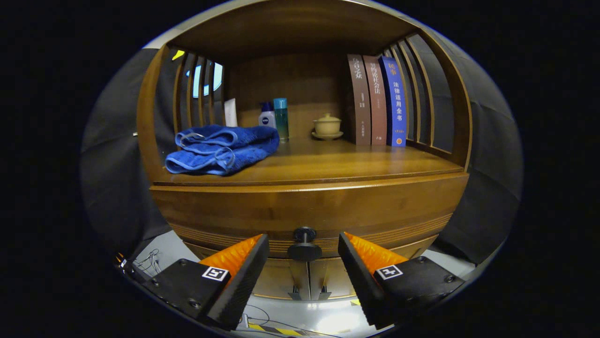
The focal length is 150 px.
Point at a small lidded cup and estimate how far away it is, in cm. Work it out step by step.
Pixel: (327, 126)
Edges: (312, 130), (340, 124)
Size in pixels = √((340 - 312)² + (130 - 124)²) = 29 px
Actual size ≈ 7.6 cm
Distance from the camera = focal length · actual size / size in pixels = 150 · 7.6 / 29 = 39.3 cm
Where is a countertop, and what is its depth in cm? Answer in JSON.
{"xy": [337, 164], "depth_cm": 19.9}
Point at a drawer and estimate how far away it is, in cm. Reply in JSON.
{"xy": [309, 211], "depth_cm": 15.5}
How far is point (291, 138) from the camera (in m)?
0.48
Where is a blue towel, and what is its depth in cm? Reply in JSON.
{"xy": [220, 149], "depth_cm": 20.3}
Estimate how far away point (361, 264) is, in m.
0.08
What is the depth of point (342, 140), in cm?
38.8
